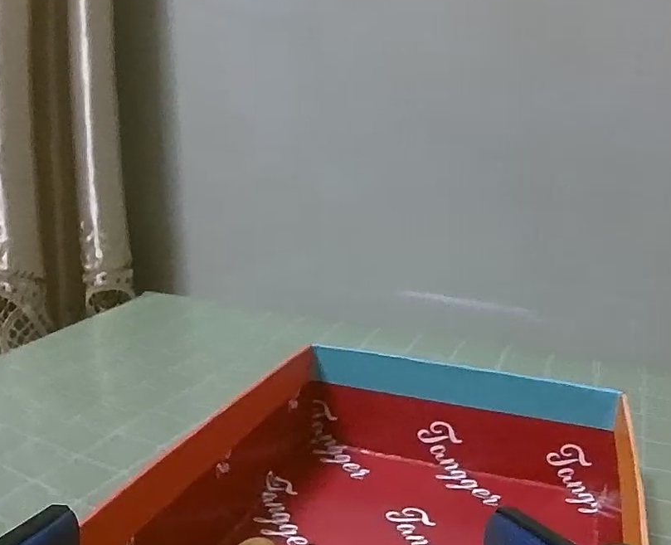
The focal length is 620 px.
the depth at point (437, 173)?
538mm
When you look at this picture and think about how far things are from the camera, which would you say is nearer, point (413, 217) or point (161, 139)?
point (413, 217)
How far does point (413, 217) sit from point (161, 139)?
303mm
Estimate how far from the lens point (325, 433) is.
320mm
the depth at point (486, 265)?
532mm
